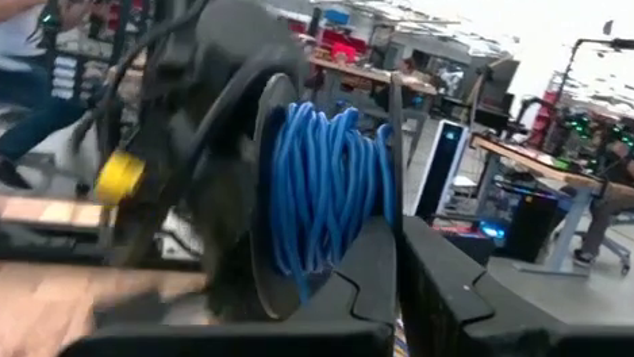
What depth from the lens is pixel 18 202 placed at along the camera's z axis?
2.197ft

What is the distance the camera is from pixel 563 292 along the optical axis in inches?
106.17

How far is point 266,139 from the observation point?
11.7cm

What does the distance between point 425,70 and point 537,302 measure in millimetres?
3148

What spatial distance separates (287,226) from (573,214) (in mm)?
3372

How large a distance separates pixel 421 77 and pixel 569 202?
2.396 m

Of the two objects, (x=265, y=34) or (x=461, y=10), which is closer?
(x=265, y=34)

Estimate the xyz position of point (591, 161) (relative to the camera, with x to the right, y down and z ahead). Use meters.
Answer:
(2.034, -0.125, 3.052)

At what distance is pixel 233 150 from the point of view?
0.260 metres

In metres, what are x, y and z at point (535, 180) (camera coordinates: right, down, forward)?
(1.672, 0.015, 3.189)

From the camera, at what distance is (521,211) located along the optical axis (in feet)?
9.911

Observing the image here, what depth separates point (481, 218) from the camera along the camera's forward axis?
10.872ft

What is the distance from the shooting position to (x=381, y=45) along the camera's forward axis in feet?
16.619

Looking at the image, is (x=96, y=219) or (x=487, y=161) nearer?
(x=96, y=219)

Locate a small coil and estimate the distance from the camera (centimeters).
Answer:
[327, 181], 11.1 centimeters

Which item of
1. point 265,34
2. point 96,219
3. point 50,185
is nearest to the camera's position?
point 265,34

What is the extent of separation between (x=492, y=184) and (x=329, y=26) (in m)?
2.874

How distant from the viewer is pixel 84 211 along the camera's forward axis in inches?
26.89
